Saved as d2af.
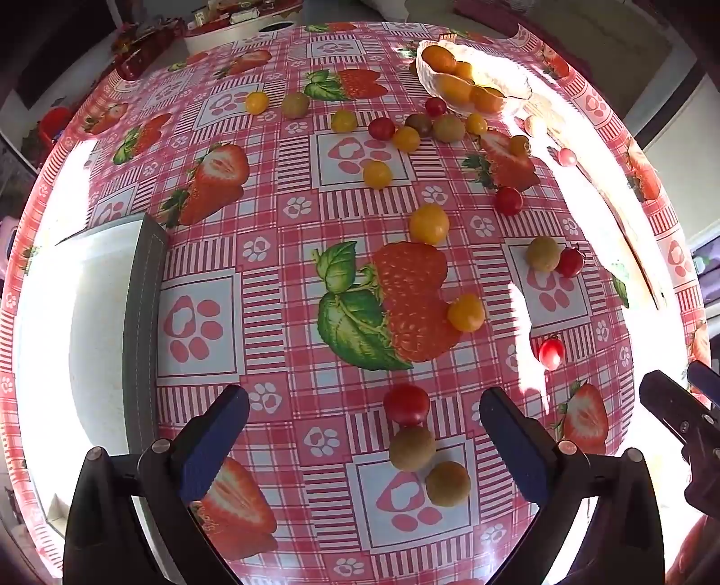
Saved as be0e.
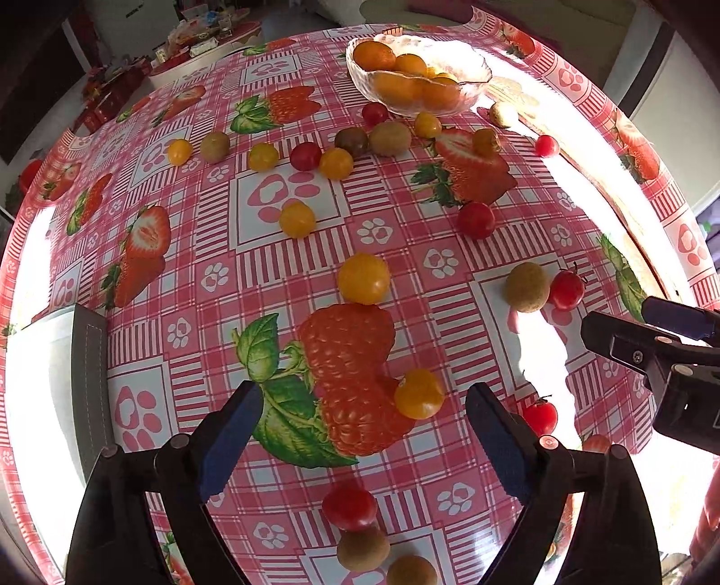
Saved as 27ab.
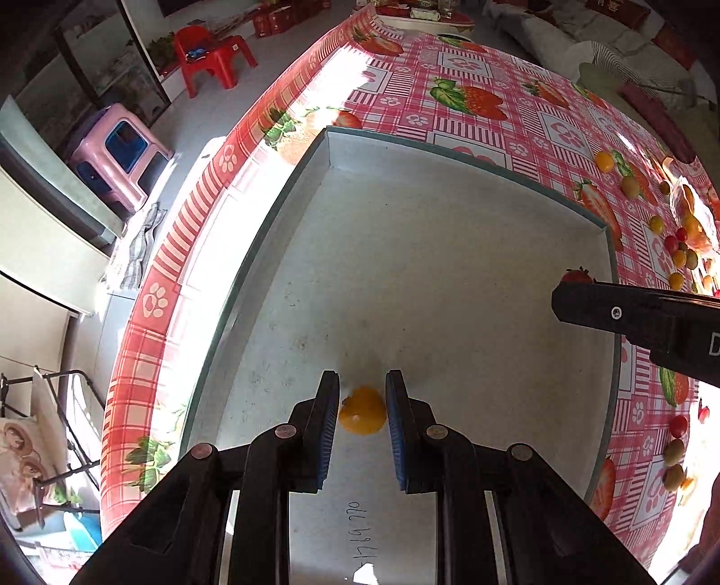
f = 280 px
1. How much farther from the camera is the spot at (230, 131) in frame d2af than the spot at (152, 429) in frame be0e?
79 millimetres
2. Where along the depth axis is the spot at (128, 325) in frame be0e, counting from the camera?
137 millimetres
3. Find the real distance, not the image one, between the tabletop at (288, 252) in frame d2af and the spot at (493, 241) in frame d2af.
138 millimetres
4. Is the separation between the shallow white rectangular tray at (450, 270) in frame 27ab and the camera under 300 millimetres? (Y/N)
Y
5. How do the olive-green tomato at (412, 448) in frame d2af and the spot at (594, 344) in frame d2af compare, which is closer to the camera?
The olive-green tomato at (412, 448) in frame d2af
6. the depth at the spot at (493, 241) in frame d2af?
175 millimetres
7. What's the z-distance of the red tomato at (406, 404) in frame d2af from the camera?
131 millimetres
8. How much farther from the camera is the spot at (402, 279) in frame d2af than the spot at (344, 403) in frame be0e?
41 millimetres
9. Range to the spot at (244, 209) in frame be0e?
160 millimetres
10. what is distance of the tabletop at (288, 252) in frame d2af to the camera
168 millimetres
